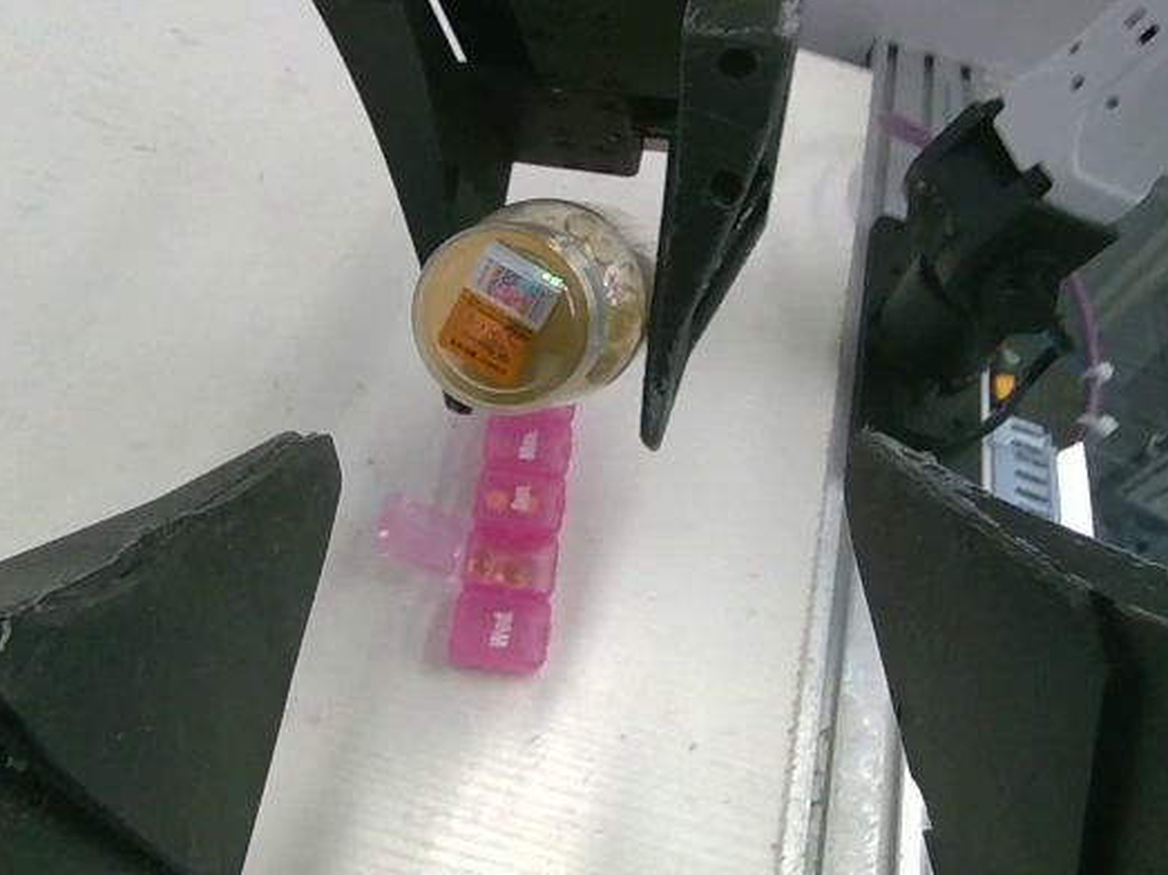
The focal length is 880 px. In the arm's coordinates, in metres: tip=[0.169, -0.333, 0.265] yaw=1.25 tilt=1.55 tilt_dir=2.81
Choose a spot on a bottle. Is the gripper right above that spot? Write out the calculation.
Bottle: pixel (532, 304)
Going straight down, the gripper lands at: (495, 780)
Offset right in the picture ≈ -0.010 m, ignoring height (the point only appears right of the landing spot because of the viewpoint)
Offset up in the picture ≈ 0.038 m
Picture right, in the arm's axes = (cos(yaw), sin(yaw)) = (cos(1.25), sin(1.25)) = (0.315, 0.949)
Picture up, in the arm's axes = (-sin(yaw), cos(yaw)) = (-0.949, 0.315)
Move = offset right × picture right + offset up × picture up = -0.010 × (0.315, 0.949) + 0.038 × (-0.949, 0.315) = (-0.039, 0.002) m
New position = tip + move = (0.169, -0.333) + (-0.039, 0.002) = (0.130, -0.331) m
Distance to move = √((-0.039)² + 0.002²) = 0.039 m
Lined up (within 0.02 m)? 0.039 ≥ 0.02, so no
